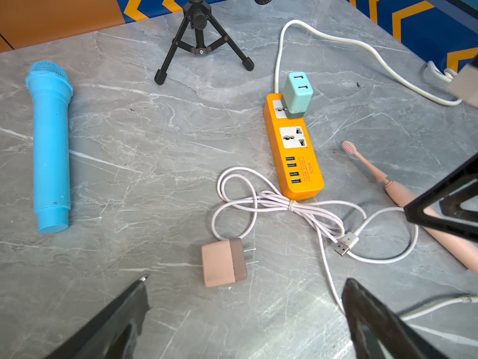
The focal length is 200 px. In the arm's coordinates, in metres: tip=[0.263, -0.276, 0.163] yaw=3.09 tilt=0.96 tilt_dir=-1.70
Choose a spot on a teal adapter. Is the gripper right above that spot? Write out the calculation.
Teal adapter: at (297, 94)
Going straight down, the gripper lands at: (232, 289)
Error right in the picture: about 0.074 m
Error up in the picture: about 0.210 m
Picture right, in the arm's axes = (cos(yaw), sin(yaw)) = (cos(3.09), sin(3.09)) = (-0.999, 0.052)
Picture up, in the arm's axes = (-sin(yaw), cos(yaw)) = (-0.052, -0.999)
Move = error right * picture right + error up * picture up = 0.074 * (-0.999, 0.052) + 0.210 * (-0.052, -0.999) = (-0.085, -0.206) m
New position = tip + move = (0.263, -0.276) + (-0.085, -0.206) = (0.178, -0.482) m
Distance to move = sqrt((-0.085)^2 + (-0.206)^2) = 0.223 m
Lined up (within 0.02 m)? 0.223 >= 0.02, so no
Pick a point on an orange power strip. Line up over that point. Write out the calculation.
Orange power strip: at (301, 182)
Going straight down, the gripper lands at: (232, 289)
Error right in the picture: about 0.083 m
Error up in the picture: about 0.114 m
Picture right, in the arm's axes = (cos(yaw), sin(yaw)) = (cos(3.09), sin(3.09)) = (-0.999, 0.052)
Picture up, in the arm's axes = (-sin(yaw), cos(yaw)) = (-0.052, -0.999)
Move = error right * picture right + error up * picture up = 0.083 * (-0.999, 0.052) + 0.114 * (-0.052, -0.999) = (-0.089, -0.110) m
New position = tip + move = (0.263, -0.276) + (-0.089, -0.110) = (0.174, -0.386) m
Distance to move = sqrt((-0.089)^2 + (-0.110)^2) = 0.141 m
Lined up before moving (within 0.02 m)? 0.141 >= 0.02, so no
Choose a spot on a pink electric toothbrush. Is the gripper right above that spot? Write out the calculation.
Pink electric toothbrush: at (460, 247)
Going straight down, the gripper lands at: (232, 289)
Error right in the picture: about 0.284 m
Error up in the picture: about 0.044 m
Picture right, in the arm's axes = (cos(yaw), sin(yaw)) = (cos(3.09), sin(3.09)) = (-0.999, 0.052)
Picture up, in the arm's axes = (-sin(yaw), cos(yaw)) = (-0.052, -0.999)
Move = error right * picture right + error up * picture up = 0.284 * (-0.999, 0.052) + 0.044 * (-0.052, -0.999) = (-0.286, -0.029) m
New position = tip + move = (0.263, -0.276) + (-0.286, -0.029) = (-0.023, -0.305) m
Distance to move = sqrt((-0.286)^2 + (-0.029)^2) = 0.287 m
Lined up (within 0.02 m)? 0.287 >= 0.02, so no
